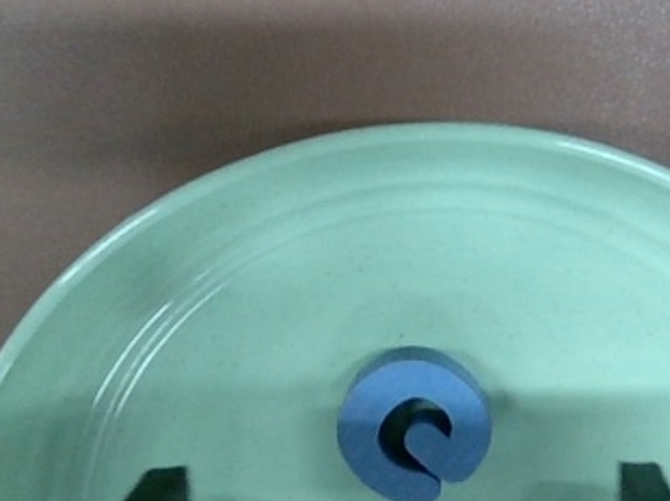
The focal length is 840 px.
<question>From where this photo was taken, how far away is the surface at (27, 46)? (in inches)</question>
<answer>Roughly 6.9 inches</answer>
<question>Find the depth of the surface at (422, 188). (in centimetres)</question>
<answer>Roughly 16.2 centimetres</answer>
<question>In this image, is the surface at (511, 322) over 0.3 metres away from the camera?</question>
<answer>No</answer>
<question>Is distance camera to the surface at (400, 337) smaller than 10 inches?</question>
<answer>Yes</answer>
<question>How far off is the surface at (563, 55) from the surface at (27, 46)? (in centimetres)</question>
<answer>Roughly 10.8 centimetres</answer>
